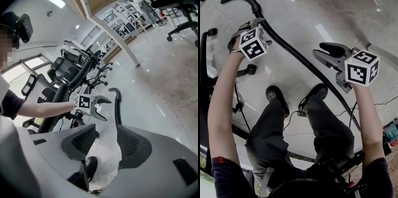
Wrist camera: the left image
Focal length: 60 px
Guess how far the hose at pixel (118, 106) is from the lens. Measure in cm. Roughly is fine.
Close to 43 centimetres.
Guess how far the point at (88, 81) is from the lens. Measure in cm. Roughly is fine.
Close to 103 centimetres.
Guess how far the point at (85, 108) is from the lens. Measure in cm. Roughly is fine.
Close to 25 centimetres.
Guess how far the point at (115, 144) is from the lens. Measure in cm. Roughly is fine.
Close to 30 centimetres.
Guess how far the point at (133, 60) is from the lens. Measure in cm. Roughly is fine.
Close to 46 centimetres.
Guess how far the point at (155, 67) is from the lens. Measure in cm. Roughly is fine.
Close to 30 centimetres.
